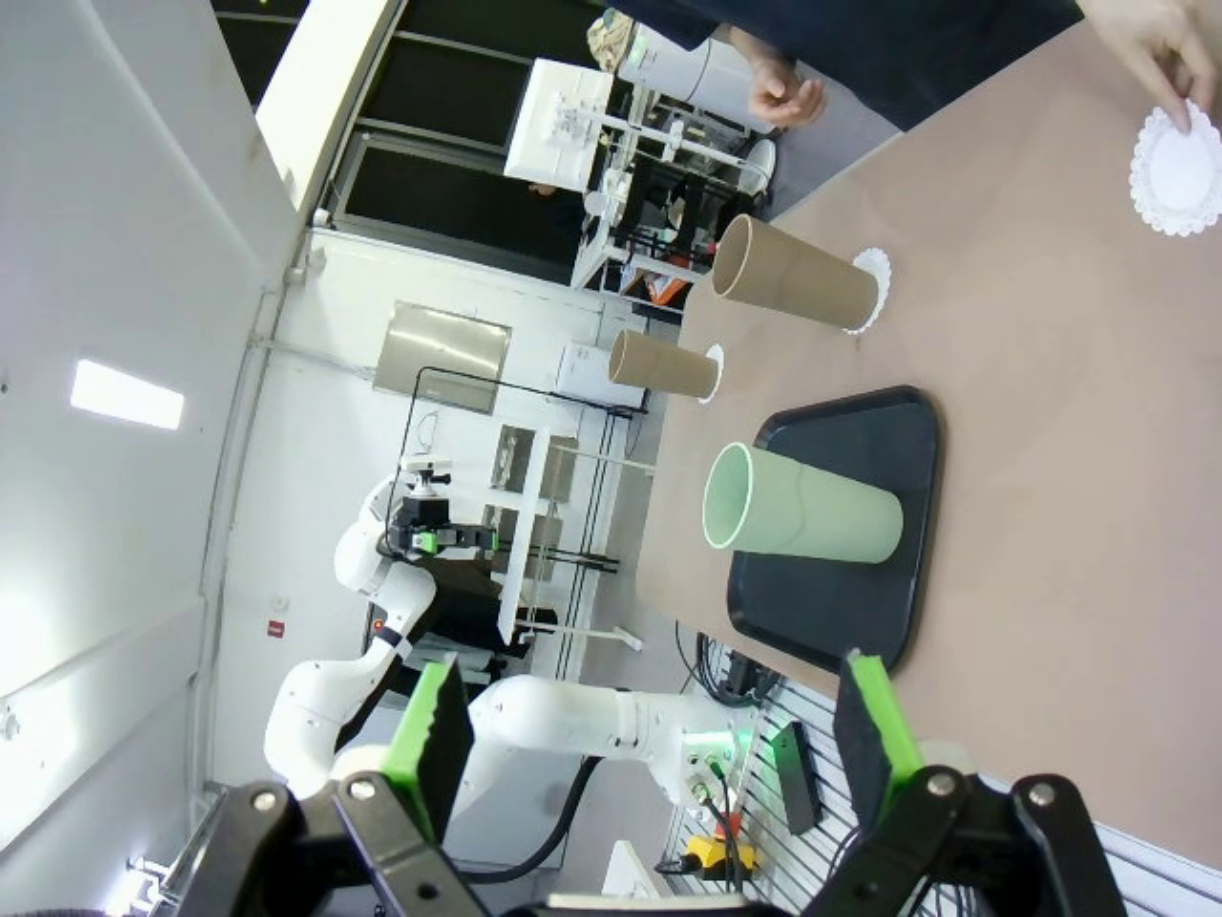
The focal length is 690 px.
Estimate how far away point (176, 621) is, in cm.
319.2
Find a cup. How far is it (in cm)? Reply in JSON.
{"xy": [770, 505], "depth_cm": 51.0}
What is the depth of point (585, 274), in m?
3.725
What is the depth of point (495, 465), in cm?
436.4
